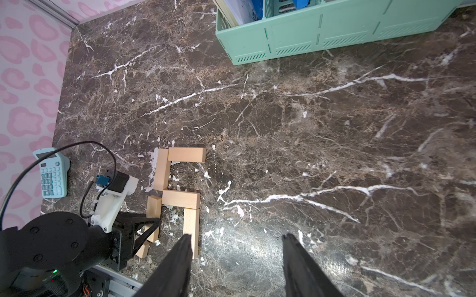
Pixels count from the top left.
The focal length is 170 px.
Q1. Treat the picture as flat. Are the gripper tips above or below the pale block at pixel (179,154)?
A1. Below.

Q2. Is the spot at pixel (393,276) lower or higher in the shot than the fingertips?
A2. Lower.

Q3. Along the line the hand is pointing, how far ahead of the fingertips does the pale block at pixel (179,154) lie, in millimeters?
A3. Roughly 268 mm.

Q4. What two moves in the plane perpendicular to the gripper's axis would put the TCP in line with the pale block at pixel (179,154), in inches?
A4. Left 5.1 in, down 3.5 in.

